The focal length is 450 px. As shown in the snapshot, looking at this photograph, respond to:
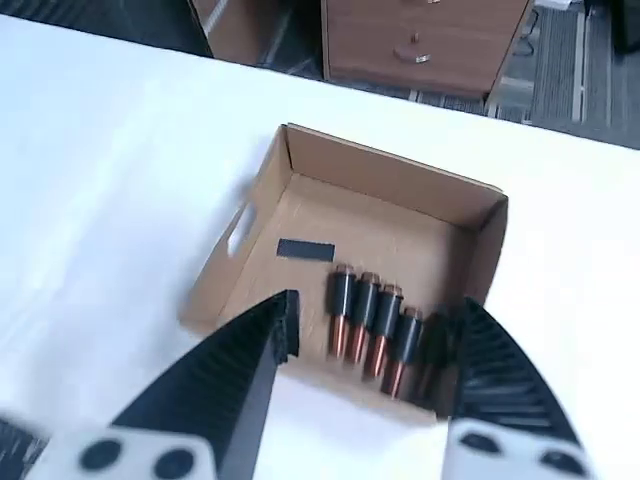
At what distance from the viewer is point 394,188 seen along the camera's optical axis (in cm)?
38.7

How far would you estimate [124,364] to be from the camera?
35.7cm

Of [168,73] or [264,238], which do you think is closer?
[264,238]

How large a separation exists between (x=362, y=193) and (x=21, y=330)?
0.31m

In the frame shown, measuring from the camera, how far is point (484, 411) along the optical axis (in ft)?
0.28

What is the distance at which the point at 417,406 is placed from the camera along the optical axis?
337mm

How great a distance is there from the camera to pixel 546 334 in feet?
1.17

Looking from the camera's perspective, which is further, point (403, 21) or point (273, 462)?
point (403, 21)

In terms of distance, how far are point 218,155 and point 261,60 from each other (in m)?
1.06

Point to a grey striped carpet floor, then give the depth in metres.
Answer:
(560, 75), 1.350 metres

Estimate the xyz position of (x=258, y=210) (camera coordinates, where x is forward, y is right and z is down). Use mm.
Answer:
(384, -60, -25)

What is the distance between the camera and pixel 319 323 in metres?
0.36

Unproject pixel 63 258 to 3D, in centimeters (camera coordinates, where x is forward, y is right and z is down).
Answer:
(39.7, -23.2, 1.6)

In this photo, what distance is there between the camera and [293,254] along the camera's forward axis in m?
0.39

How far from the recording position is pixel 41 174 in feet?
1.42

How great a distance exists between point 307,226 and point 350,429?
170 mm

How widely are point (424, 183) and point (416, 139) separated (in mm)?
85

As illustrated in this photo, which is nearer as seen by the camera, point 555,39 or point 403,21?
point 403,21

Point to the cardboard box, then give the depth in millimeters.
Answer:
(390,166), 362 millimeters

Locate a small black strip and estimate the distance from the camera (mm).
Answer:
[306, 250], 391 mm
